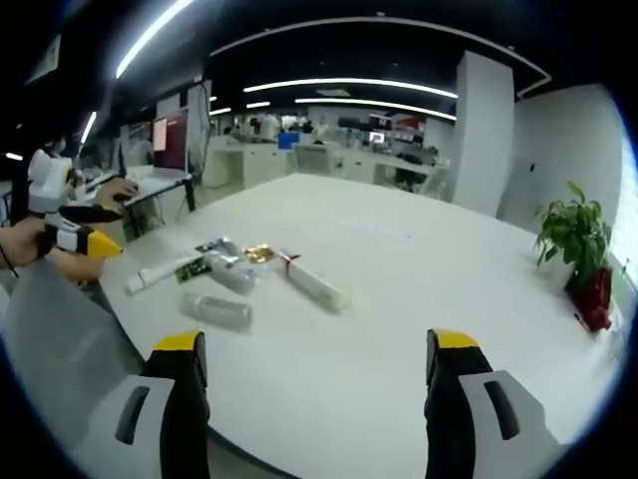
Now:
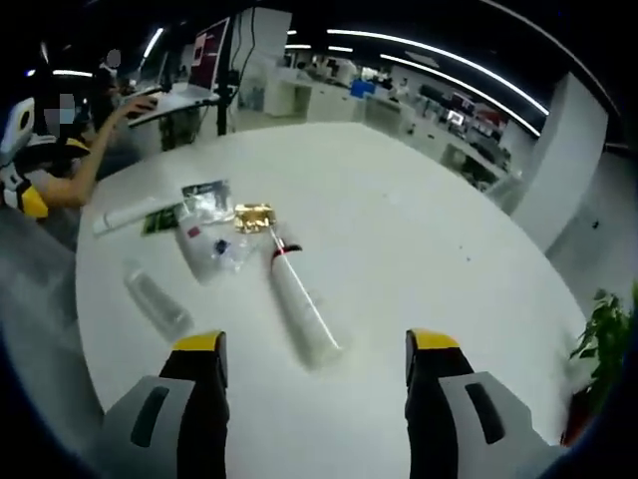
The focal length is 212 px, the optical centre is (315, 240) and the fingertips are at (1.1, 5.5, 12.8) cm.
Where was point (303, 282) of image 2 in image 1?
[311, 270]
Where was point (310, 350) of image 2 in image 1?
[331, 300]
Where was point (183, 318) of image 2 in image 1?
[249, 310]
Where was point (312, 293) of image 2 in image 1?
[317, 273]
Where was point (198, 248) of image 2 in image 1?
[237, 273]
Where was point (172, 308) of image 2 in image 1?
[241, 305]
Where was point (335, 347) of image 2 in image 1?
[346, 296]
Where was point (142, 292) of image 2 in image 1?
[211, 306]
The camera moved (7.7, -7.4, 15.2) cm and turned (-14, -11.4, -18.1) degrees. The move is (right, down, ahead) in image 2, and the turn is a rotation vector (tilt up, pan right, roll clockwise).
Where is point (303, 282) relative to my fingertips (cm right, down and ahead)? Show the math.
Same point in image 1: (311, 270)
Lens distortion: small
Without the rotation = (311, 270) rotated by (14, 11.4, 18.1) degrees = (352, 223)
Parallax in y = 223 − 282 = -59 px
Pixels from centre = 223 − 240 = -17 px
Depth = (focal length × move down − pixels from centre × move ahead) ÷ parallax = (212 × (-7.4) − (-17) × 15.2) ÷ (-59) = (-1568.8 − (-258.4)) ÷ (-59) = -1310.4 ÷ (-59) = 22.2 cm
Right of the camera = (x − centre x) × depth ÷ focal length = (303 − 315) × 22.2 ÷ 212 = -1.3 cm
Down from the camera = (y − centre y) × depth ÷ focal length = (282 − 240) × 22.2 ÷ 212 = 4.4 cm
Offset = (right, down, depth) − fingertips = (-1.3, 4.4, 22.2) − (1.1, 5.5, 12.8) = (-2.4, -1.1, 9.4) cm
Between the fingers? no
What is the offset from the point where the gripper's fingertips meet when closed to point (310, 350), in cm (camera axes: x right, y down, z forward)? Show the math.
Same point in image 1: (331, 300)
Lens distortion: too large to triangulate
Depth by eye ≈ 18.0 cm
Right of the camera ≈ -0.4 cm
Down from the camera ≈ 10.3 cm
Offset = (right, down, depth) − fingertips = (-0.4, 10.3, 18.0) − (1.1, 5.5, 12.8) = (-1.5, 4.8, 5.2) cm
Between the fingers? no
